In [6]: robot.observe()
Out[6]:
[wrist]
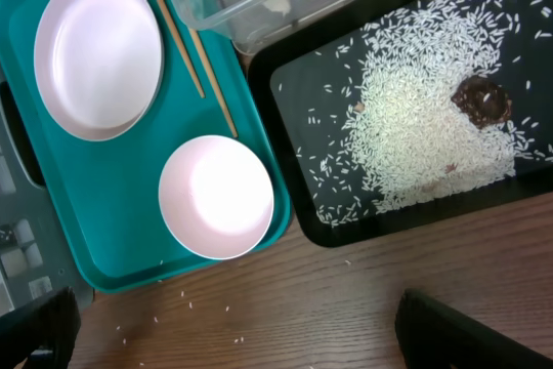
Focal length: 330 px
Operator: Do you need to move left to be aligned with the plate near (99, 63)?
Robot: Yep
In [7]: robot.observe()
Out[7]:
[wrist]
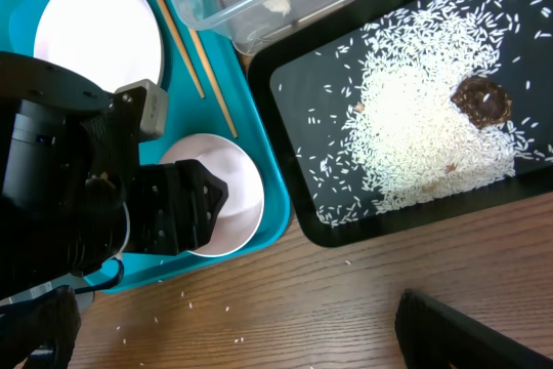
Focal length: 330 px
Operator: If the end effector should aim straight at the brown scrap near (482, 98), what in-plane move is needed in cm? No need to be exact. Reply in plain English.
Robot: Correction is 20cm to the right and 2cm up.
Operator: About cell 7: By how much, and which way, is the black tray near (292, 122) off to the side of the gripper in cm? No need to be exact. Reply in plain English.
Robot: It comes to 5cm to the right.
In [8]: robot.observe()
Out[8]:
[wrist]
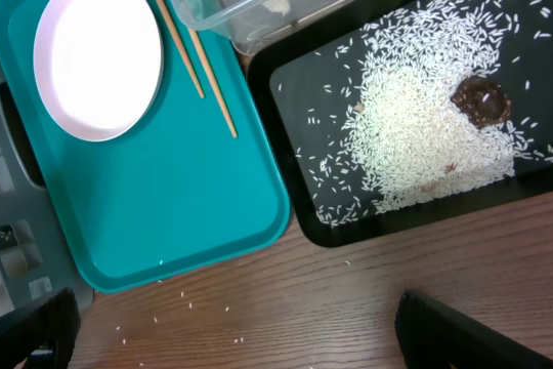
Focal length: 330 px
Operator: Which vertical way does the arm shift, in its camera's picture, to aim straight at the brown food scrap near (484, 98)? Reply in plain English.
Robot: Move the hand up.
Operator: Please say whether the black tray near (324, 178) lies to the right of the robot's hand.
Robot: Yep
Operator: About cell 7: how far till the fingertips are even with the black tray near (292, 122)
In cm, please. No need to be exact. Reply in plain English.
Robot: I'd say 25cm.
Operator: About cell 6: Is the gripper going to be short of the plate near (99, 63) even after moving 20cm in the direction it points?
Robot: Yep
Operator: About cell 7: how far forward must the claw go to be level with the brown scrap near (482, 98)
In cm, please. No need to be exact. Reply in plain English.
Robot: 20cm more.
